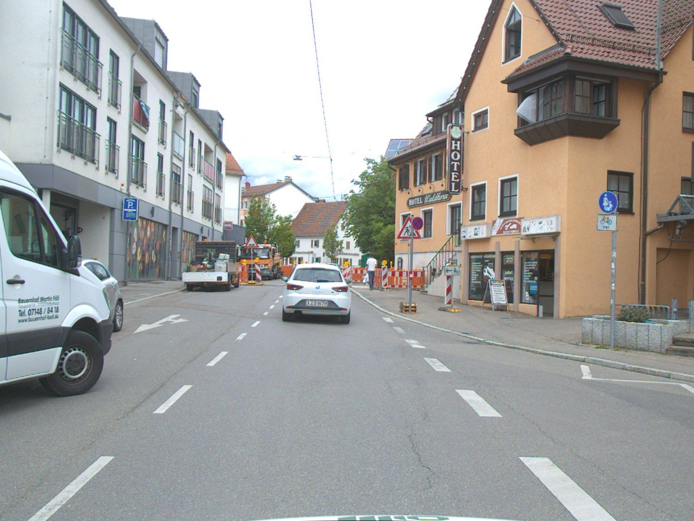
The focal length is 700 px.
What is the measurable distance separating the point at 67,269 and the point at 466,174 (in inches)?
865

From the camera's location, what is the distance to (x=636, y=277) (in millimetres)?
22607

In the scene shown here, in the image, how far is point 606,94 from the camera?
73.6 ft

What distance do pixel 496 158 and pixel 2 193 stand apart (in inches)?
832

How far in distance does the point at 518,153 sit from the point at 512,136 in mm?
757

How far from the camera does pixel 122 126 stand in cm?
3180

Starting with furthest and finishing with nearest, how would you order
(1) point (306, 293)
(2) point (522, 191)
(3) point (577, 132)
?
(2) point (522, 191)
(3) point (577, 132)
(1) point (306, 293)

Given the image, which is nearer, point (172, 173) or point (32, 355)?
point (32, 355)

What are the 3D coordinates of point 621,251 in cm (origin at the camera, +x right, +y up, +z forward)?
(885, 27, 2241)

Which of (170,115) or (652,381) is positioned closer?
(652,381)

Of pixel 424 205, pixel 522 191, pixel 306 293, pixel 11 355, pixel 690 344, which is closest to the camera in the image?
pixel 11 355

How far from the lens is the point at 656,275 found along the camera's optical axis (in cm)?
2264

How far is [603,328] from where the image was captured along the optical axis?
14041 mm

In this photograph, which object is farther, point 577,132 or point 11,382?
point 577,132

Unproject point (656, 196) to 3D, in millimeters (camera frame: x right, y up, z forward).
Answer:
(10111, 2004, 22683)

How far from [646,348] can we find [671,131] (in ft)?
40.3

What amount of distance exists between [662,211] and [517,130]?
5331 mm

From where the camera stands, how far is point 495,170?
25728 mm

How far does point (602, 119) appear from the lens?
21.7m

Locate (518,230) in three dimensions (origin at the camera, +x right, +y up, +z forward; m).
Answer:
(5.94, 1.00, 24.20)

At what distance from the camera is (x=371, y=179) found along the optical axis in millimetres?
52988

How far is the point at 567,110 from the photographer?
21.7 meters

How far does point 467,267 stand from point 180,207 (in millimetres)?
22752
